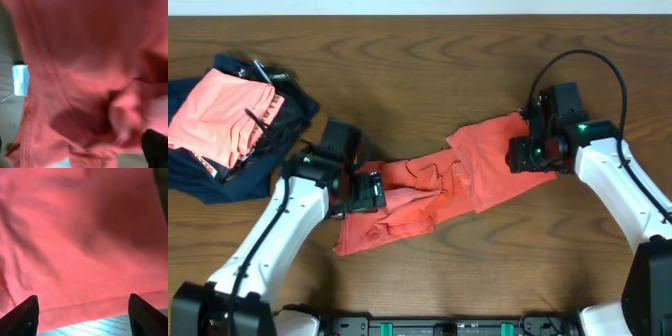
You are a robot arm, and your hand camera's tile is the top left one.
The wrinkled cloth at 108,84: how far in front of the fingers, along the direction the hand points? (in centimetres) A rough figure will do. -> 5 cm
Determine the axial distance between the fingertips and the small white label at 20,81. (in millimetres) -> 64 mm
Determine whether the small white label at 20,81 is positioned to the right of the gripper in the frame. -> no
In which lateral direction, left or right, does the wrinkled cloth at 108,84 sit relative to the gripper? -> right
